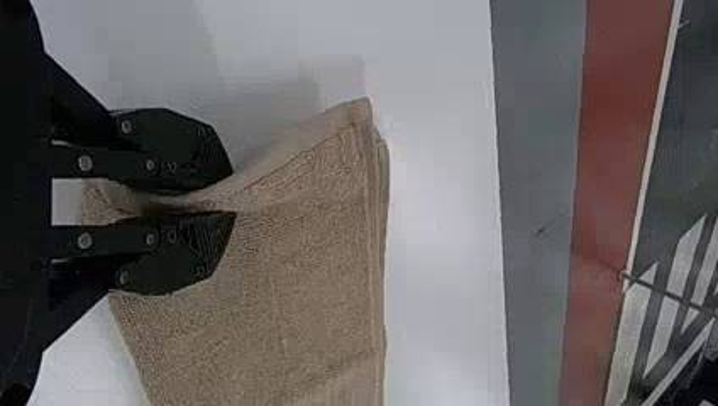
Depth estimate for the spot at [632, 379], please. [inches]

approximately 149.6 in

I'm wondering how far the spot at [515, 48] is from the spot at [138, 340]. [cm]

approximately 161.7 cm

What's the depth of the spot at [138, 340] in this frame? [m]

approximately 0.192 m

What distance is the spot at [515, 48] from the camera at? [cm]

approximately 145.5 cm

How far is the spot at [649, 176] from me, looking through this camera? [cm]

approximately 246.6 cm

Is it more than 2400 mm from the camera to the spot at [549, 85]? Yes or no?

no

